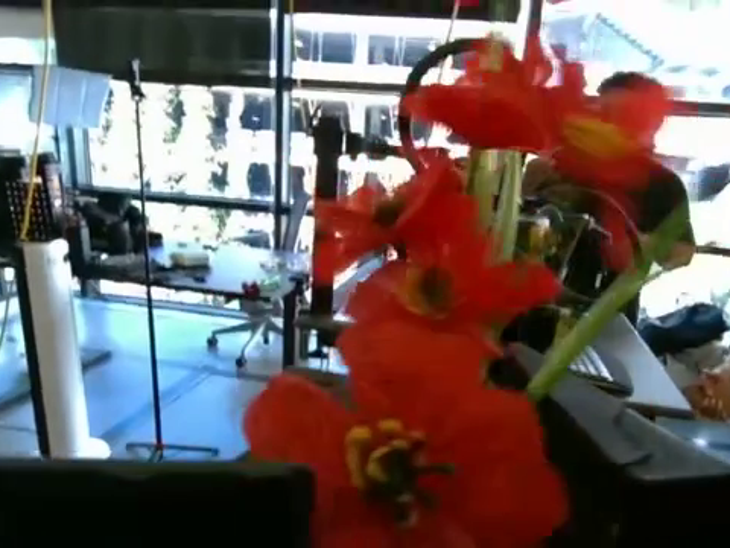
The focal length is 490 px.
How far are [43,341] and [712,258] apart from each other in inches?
133.48

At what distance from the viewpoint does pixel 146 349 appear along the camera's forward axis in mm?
3101

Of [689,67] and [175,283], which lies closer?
[175,283]

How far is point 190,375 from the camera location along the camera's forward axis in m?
2.799

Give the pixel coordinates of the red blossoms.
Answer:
(437, 291)

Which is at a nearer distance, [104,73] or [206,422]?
[206,422]

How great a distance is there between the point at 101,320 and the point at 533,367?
3893mm

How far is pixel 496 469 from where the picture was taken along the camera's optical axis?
0.227ft

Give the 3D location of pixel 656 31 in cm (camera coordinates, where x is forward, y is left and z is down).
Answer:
(265.0, -165.5, -138.2)

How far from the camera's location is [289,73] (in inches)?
125.09

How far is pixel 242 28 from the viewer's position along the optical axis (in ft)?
10.354

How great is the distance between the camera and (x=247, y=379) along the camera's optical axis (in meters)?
2.753

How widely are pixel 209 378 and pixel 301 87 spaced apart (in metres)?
1.861

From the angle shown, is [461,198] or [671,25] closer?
[461,198]

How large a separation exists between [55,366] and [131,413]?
2.049 ft

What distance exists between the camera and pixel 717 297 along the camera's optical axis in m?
2.802

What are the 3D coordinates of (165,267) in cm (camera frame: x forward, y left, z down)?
(210.2, 81.4, -2.8)

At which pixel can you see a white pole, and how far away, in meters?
(55,350), 1.884 meters

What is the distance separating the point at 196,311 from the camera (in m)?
3.679
